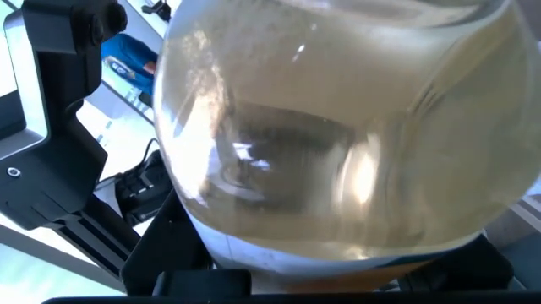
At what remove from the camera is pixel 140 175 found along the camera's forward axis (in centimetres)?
65.8

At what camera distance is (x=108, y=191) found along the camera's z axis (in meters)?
0.65
